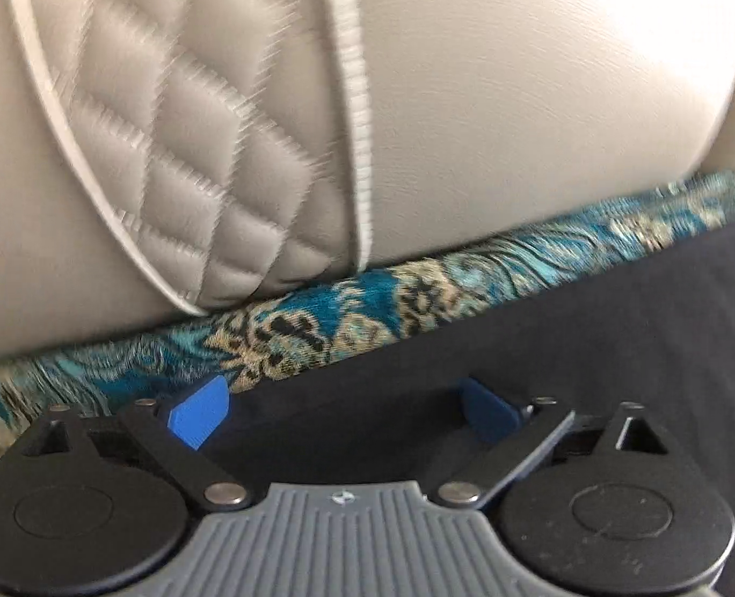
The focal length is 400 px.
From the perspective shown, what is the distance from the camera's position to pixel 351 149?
11.0cm

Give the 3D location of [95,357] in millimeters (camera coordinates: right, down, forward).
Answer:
(-119, 27, 146)

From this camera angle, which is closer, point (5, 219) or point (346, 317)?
point (5, 219)

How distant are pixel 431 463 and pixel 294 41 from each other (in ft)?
0.43

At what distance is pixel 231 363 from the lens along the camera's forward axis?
150 mm

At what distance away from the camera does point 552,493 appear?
0.06m

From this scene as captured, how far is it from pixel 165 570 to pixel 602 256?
0.21m

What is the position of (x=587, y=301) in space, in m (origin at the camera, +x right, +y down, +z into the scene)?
(0.099, 0.002, 0.162)

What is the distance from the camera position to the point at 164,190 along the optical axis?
0.10 meters

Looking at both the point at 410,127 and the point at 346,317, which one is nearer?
the point at 410,127

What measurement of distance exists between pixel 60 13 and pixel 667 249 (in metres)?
0.28

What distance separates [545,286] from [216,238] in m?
0.14

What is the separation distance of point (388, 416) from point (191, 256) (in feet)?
0.28

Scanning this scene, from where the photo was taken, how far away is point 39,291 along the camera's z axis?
0.11 metres

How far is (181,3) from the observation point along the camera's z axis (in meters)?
0.07

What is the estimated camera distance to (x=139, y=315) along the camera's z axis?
0.448ft

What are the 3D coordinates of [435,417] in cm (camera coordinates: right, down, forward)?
(2.3, 4.0, 13.0)

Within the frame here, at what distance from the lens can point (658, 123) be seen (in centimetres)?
13.9

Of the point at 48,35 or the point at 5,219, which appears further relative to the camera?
the point at 5,219

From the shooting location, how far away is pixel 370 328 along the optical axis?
0.511ft

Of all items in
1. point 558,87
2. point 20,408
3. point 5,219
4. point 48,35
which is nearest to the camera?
point 48,35

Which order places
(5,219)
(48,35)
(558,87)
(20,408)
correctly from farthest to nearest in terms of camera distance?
(20,408)
(558,87)
(5,219)
(48,35)
